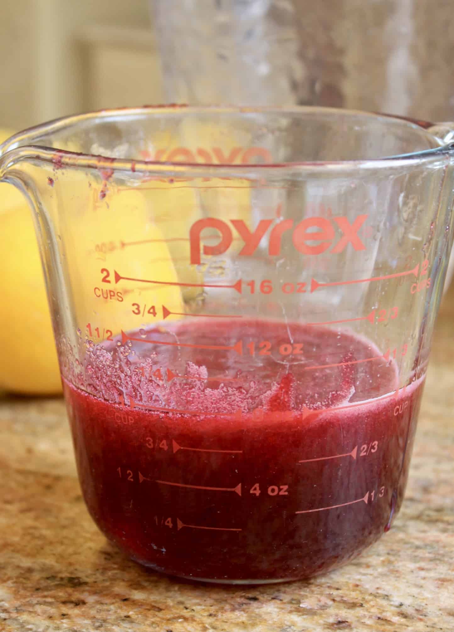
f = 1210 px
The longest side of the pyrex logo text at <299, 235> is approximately 4.0 centimetres.
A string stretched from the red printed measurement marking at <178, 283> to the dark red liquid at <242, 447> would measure 4.5 centimetres.
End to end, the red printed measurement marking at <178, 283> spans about 3.2 centimetres.
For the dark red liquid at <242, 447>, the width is 8.4 centimetres.
